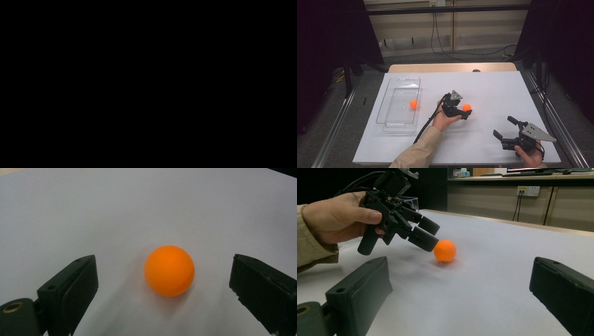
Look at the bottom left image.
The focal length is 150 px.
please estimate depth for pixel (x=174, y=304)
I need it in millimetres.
Roughly 126 mm from the viewpoint.
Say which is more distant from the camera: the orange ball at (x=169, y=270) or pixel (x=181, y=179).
Pixel (x=181, y=179) is more distant.
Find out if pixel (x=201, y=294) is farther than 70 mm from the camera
Yes
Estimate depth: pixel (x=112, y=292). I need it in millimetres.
About 127 mm.
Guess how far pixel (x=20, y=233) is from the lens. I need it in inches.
Around 6.1 in.
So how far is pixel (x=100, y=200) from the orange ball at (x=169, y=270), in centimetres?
Somewhere around 14.3 cm.
